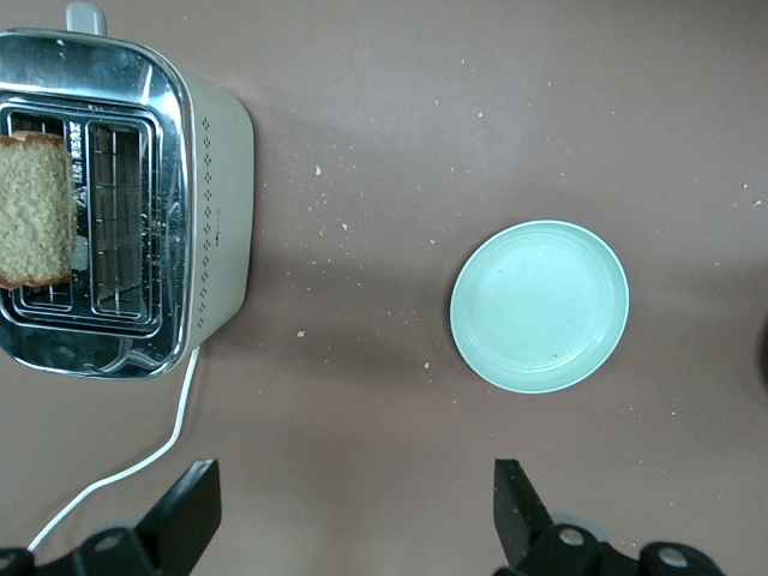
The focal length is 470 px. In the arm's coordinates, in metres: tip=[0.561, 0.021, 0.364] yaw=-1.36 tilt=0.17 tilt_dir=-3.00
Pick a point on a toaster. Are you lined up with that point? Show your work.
Toaster: pixel (159, 141)
Going straight down, the gripper lands at: (382, 265)
Offset right in the picture ~ -0.147 m
Offset up in the picture ~ 0.127 m
Picture right, in the arm's axes = (cos(yaw), sin(yaw)) = (cos(-1.36), sin(-1.36)) = (0.209, -0.978)
Picture up, in the arm's axes = (-sin(yaw), cos(yaw)) = (0.978, 0.209)
Move = offset right * picture right + offset up * picture up = -0.147 * (0.209, -0.978) + 0.127 * (0.978, 0.209) = (0.093, 0.170) m
Goal = tip + move = (0.561, 0.021) + (0.093, 0.170) = (0.654, 0.191) m
Length of the move = sqrt(0.093**2 + 0.170**2) = 0.194 m
Lined up (within 0.02 m)? 0.194 >= 0.02, so no
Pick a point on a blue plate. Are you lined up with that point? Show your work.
Blue plate: pixel (540, 300)
Going straight down, the gripper lands at: (382, 265)
Offset right in the picture ~ 0.179 m
Offset up in the picture ~ -0.042 m
Picture right, in the arm's axes = (cos(yaw), sin(yaw)) = (cos(-1.36), sin(-1.36)) = (0.209, -0.978)
Picture up, in the arm's axes = (-sin(yaw), cos(yaw)) = (0.978, 0.209)
Move = offset right * picture right + offset up * picture up = 0.179 * (0.209, -0.978) + (-0.042) * (0.978, 0.209) = (-0.004, -0.184) m
Goal = tip + move = (0.561, 0.021) + (-0.004, -0.184) = (0.557, -0.163) m
Length of the move = sqrt((-0.004)**2 + (-0.184)**2) = 0.184 m
Lined up (within 0.02 m)? 0.184 >= 0.02, so no
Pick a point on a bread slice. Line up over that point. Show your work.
Bread slice: pixel (39, 207)
Going straight down, the gripper lands at: (382, 265)
Offset right in the picture ~ -0.233 m
Offset up in the picture ~ 0.084 m
Picture right, in the arm's axes = (cos(yaw), sin(yaw)) = (cos(-1.36), sin(-1.36)) = (0.209, -0.978)
Picture up, in the arm's axes = (-sin(yaw), cos(yaw)) = (0.978, 0.209)
Move = offset right * picture right + offset up * picture up = -0.233 * (0.209, -0.978) + 0.084 * (0.978, 0.209) = (0.033, 0.245) m
Goal = tip + move = (0.561, 0.021) + (0.033, 0.245) = (0.594, 0.266) m
Length of the move = sqrt(0.033**2 + 0.245**2) = 0.247 m
Lined up before moving (within 0.02 m)? 0.247 >= 0.02, so no
